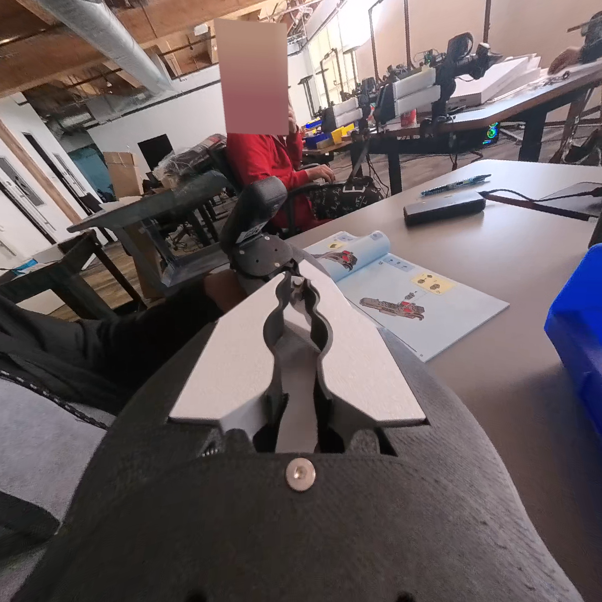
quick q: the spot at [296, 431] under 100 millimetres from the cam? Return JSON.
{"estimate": false}

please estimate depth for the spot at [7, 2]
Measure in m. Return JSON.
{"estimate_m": 3.435}

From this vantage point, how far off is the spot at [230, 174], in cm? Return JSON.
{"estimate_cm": 125.1}

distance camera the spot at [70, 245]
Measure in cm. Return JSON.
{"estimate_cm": 175.5}

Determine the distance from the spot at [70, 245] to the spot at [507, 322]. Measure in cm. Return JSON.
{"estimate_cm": 238.8}

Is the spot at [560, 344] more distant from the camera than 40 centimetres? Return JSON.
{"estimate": false}

